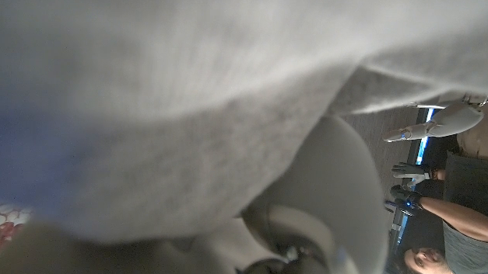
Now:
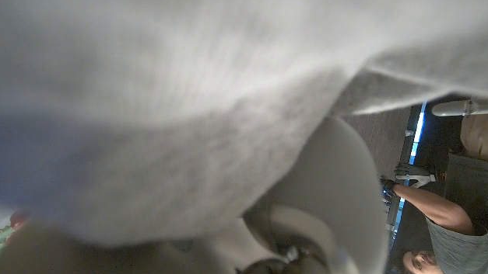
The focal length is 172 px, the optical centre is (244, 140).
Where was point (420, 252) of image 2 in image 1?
[421, 249]
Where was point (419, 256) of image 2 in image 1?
[420, 254]
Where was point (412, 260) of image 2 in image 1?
[414, 258]
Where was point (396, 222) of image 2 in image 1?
[403, 222]
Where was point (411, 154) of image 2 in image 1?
[417, 157]
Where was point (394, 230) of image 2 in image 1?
[401, 230]
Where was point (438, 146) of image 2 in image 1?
[444, 149]
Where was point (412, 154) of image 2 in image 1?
[419, 157]
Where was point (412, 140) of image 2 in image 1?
[419, 143]
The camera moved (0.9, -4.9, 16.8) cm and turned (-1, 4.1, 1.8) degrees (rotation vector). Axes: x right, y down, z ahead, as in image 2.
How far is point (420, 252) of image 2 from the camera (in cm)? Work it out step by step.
In image 1: (421, 249)
Lens distortion: small, but non-square pixels can throw off triangulation
Depth by eye ≈ 129.4 cm
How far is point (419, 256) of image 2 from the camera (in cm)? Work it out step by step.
In image 1: (420, 254)
Lens distortion: small, but non-square pixels can throw off triangulation
Depth by eye ≈ 128.8 cm
